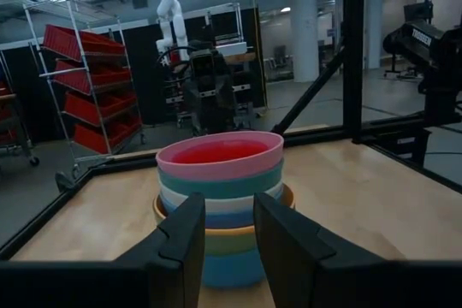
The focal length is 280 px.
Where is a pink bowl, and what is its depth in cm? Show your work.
Location: (261, 157)
Opposite edges: (157, 163), (281, 150)
Span in the image = sqrt((281 - 157)**2 + (163 - 150)**2) = 125 px
Physical span ~ 12.3 cm
Distance from the camera = focal length * physical span / span in the image = 280 * 12.3 / 125 = 27.6 cm
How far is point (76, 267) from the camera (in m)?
0.04
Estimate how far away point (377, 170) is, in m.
0.53
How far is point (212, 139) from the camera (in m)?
0.36
